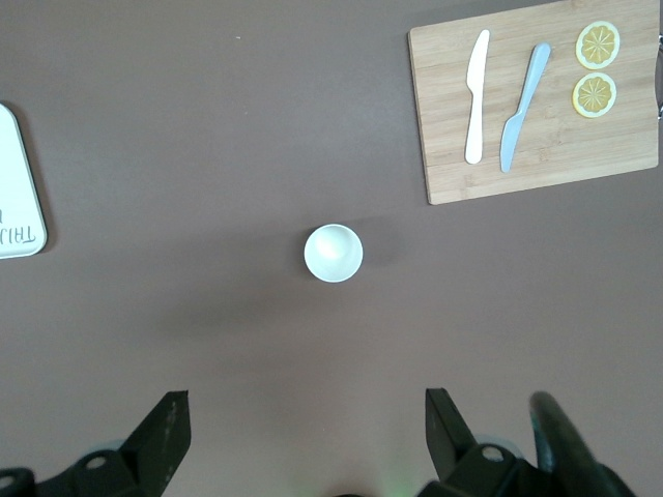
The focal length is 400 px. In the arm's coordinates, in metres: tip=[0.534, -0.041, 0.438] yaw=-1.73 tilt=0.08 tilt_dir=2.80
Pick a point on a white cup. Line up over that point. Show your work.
White cup: pixel (333, 251)
Going straight down, the gripper lands at: (327, 234)
Offset right in the picture ≈ 0.008 m
Offset up in the picture ≈ -0.025 m
Picture right, in the arm's axes = (cos(yaw), sin(yaw)) = (cos(-1.73), sin(-1.73)) = (-0.159, -0.987)
Picture up, in the arm's axes = (-sin(yaw), cos(yaw)) = (0.987, -0.159)
Move = offset right · picture right + offset up · picture up = 0.008 · (-0.159, -0.987) + (-0.025) · (0.987, -0.159) = (-0.026, -0.004) m
New position = tip + move = (0.534, -0.041) + (-0.026, -0.004) = (0.508, -0.045) m
Distance to move = √((-0.026)² + (-0.004)²) = 0.026 m
Lined up before moving (within 0.02 m)? 0.026 ≥ 0.02, so no
